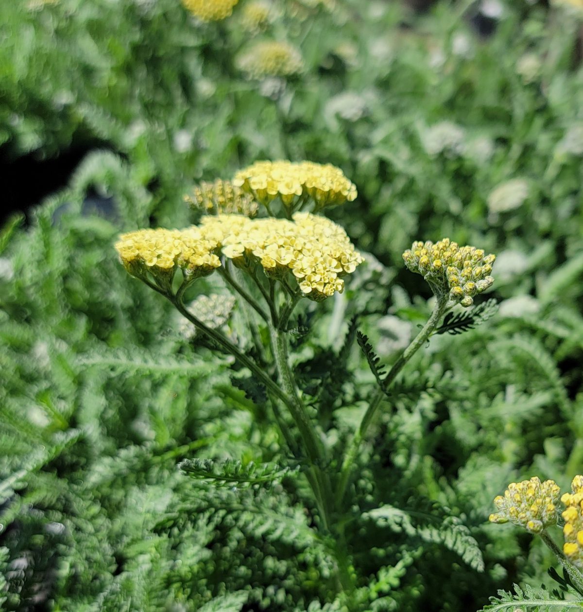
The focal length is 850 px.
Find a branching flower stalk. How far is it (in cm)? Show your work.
Position in the image: (281, 287)
Endpoints: (235, 177), (351, 608)
Apparent size = √((351 - 235)² + (608 - 177)²) = 446 px
Real size ≈ 13.4 cm
Distance from the camera = focal length × real size / apparent size = 850 × 13.4 / 446 = 25.5 cm
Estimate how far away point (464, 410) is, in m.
0.368
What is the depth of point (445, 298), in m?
0.247
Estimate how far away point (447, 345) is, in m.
0.374
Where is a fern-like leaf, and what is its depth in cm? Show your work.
Position in the image: (232, 472)
Endpoints: (179, 466), (283, 475)
Apparent size = √((283 - 179)² + (475 - 466)²) = 104 px
Real size ≈ 3.0 cm
Distance from the camera = focal length × real size / apparent size = 850 × 3.0 / 104 = 24.5 cm
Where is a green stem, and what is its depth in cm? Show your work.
Position in the image: (382, 392)
Endpoints: (336, 500), (445, 295)
Apparent size = √((445 - 336)² + (500 - 295)²) = 232 px
Real size ≈ 7.0 cm
Distance from the camera = focal length × real size / apparent size = 850 × 7.0 / 232 = 25.6 cm
